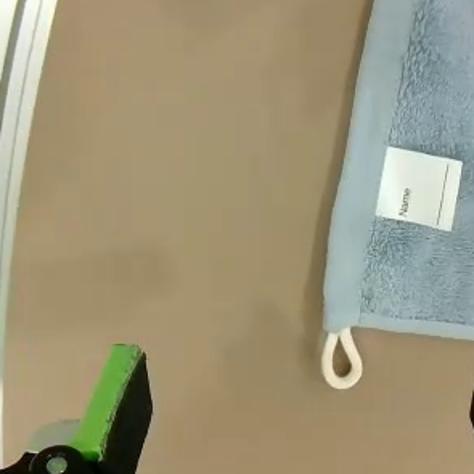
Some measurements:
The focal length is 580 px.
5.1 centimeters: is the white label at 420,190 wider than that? no
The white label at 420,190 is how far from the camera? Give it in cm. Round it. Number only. 25
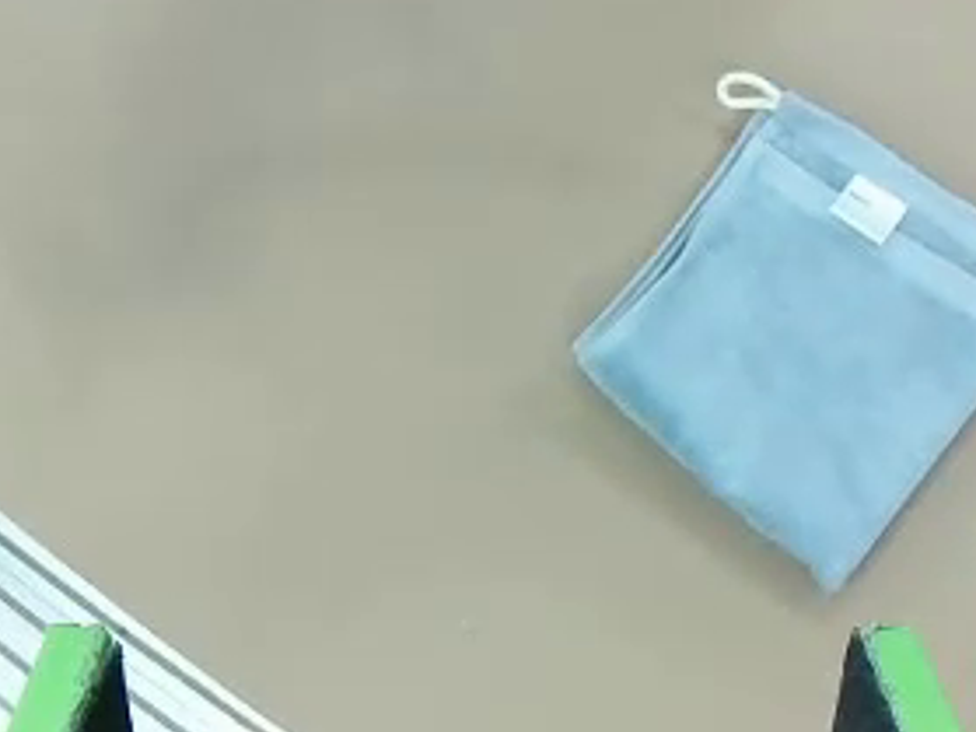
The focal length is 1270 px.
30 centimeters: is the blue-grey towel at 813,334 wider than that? no
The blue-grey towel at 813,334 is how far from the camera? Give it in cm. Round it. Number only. 59
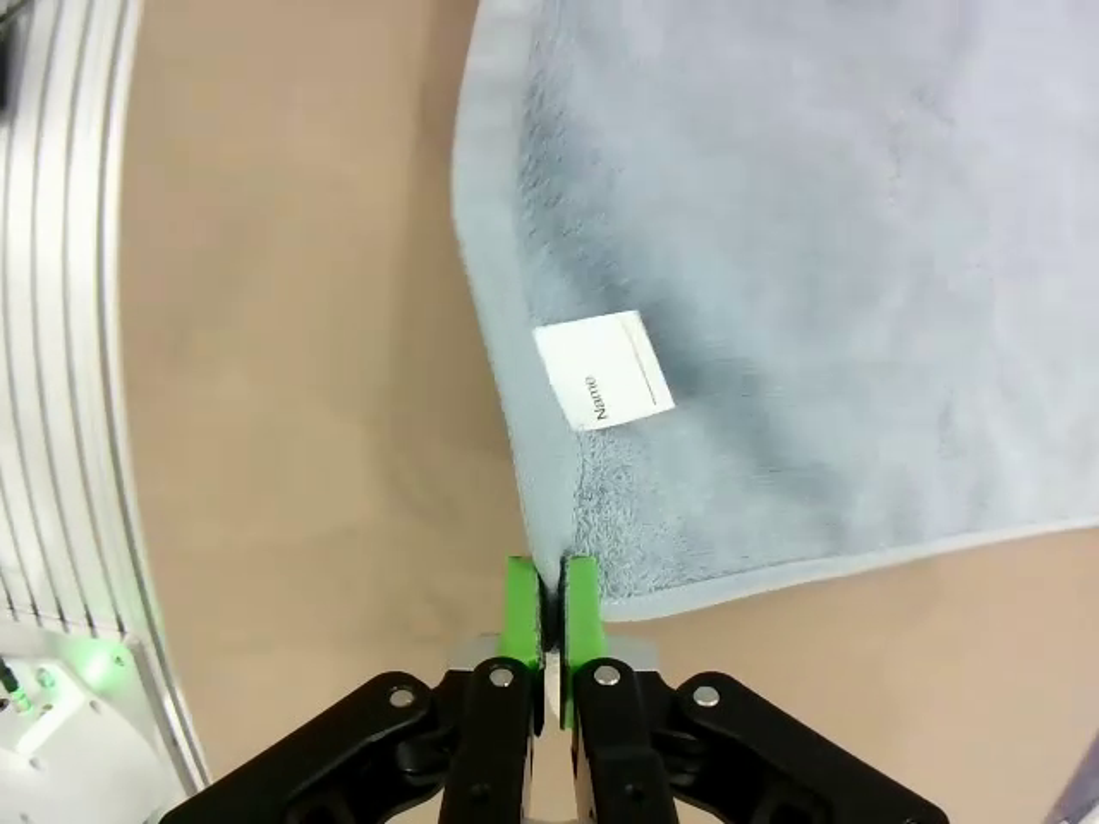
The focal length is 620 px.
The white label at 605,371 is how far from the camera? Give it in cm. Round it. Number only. 18
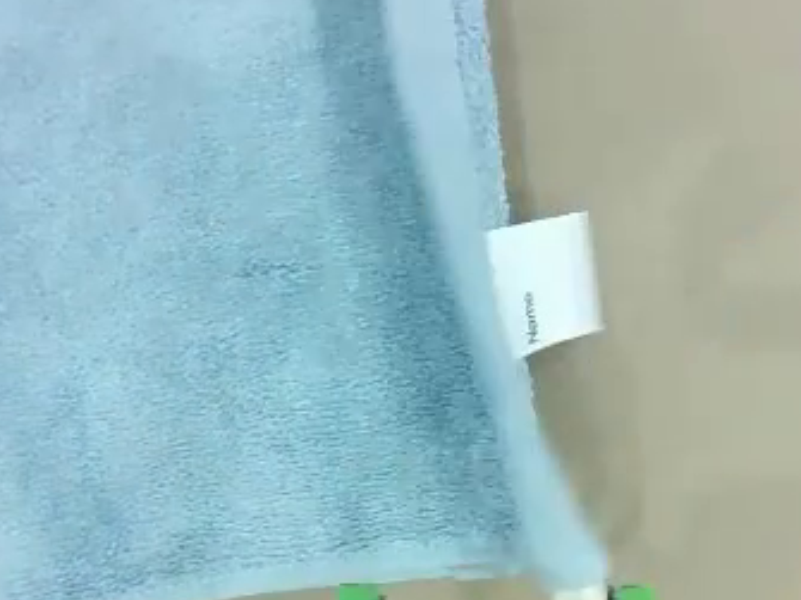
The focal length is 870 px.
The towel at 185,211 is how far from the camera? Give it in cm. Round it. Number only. 20
